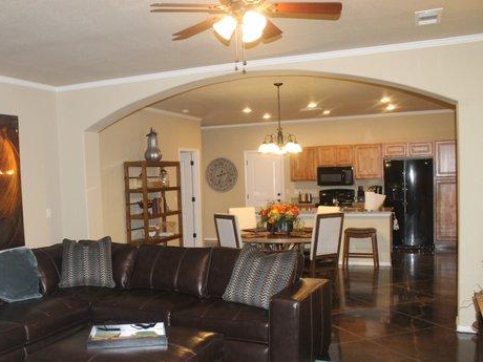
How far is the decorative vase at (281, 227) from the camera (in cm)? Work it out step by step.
Edges: (266, 225), (293, 227)
Actual span ≈ 33.1 cm
Span in the image = sqrt((293 - 266)^2 + (227 - 225)^2) = 27 px
Focal length ≈ 520 px
Distance = focal length * actual span / span in the image = 520 * 33.1 / 27 = 637.5 cm
